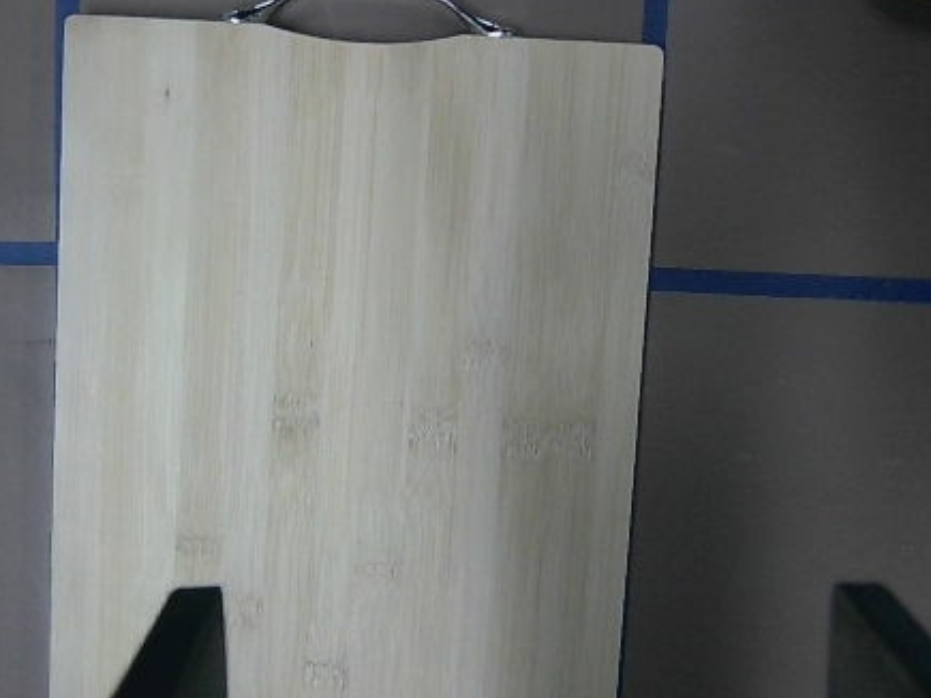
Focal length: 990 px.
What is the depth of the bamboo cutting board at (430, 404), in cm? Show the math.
Actual size ≈ 24.1 cm
Edges: (59, 385), (636, 416)
Size in the image = √((636 - 59)² + (416 - 385)²) = 578 px
Distance from the camera = focal length · actual size / size in the image = 990 · 24.1 / 578 = 41.3 cm
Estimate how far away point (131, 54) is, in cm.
40.4
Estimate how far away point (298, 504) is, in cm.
41.6
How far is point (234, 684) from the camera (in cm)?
42.4
